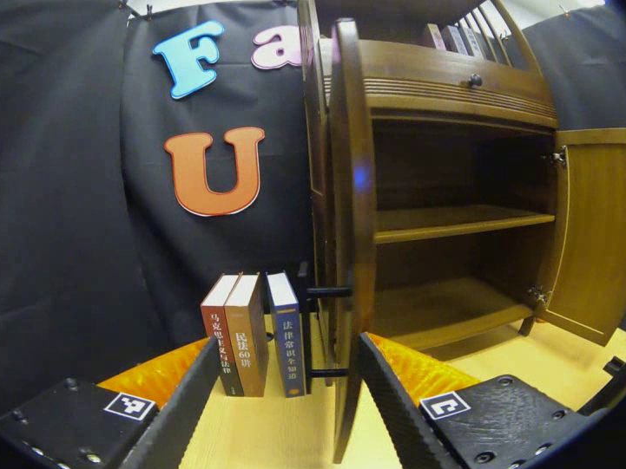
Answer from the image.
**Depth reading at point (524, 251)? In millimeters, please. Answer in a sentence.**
Along the camera's viewing axis, point (524, 251) is 581 mm out.

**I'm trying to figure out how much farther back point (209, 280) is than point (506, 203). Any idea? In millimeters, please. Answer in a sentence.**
In this image, point (209, 280) is behind point (506, 203) by roughly 191 mm.

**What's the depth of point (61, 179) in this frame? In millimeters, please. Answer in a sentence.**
The z-distance from the camera to point (61, 179) is 440 mm.

